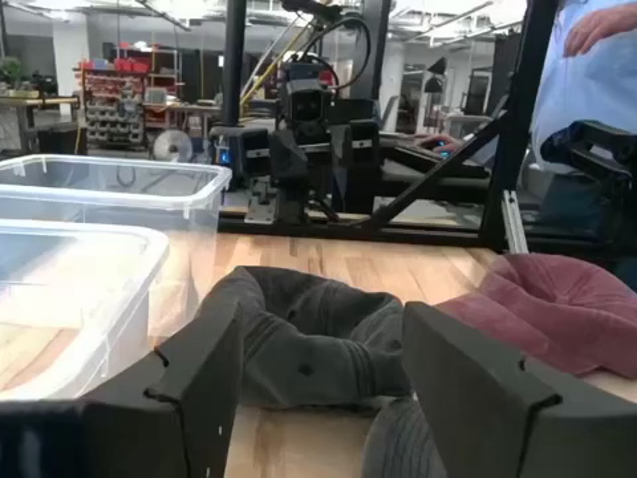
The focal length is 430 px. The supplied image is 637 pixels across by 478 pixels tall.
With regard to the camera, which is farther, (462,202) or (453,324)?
(462,202)

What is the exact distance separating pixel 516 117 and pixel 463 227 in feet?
0.648

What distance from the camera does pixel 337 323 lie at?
14.49 inches

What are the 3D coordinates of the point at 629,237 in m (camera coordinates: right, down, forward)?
(0.493, -0.003, 0.710)

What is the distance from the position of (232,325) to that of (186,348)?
0.014 m

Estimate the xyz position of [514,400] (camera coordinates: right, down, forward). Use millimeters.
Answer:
(30, 25, 68)

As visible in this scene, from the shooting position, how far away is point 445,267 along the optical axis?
0.663 m

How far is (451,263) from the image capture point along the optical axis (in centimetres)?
67.8

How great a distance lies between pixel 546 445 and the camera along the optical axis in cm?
6.2

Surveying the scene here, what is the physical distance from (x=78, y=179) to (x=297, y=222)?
35.2cm

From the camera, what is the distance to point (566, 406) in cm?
6.2

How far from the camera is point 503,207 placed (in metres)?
0.717

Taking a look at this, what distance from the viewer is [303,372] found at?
312mm

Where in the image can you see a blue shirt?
(619, 80)

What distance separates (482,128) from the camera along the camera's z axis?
70.4 centimetres

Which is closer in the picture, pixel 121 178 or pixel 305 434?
pixel 305 434

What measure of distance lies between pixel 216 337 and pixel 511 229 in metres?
0.682
